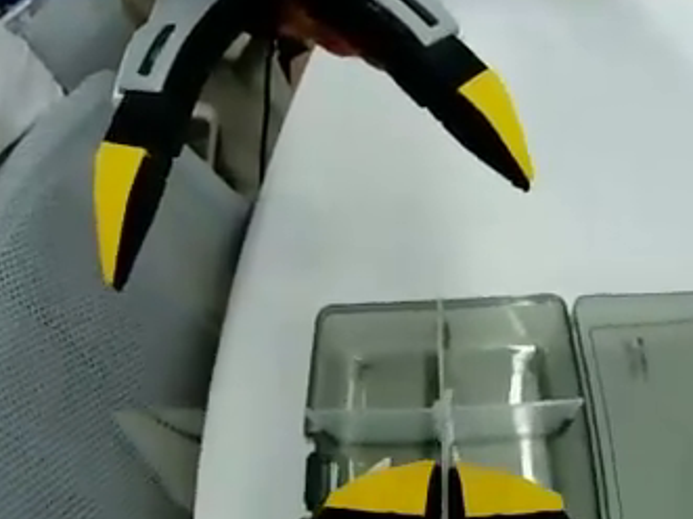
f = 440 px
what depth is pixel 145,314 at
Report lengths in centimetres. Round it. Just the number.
26
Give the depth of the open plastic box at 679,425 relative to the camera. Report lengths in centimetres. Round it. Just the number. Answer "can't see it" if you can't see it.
15
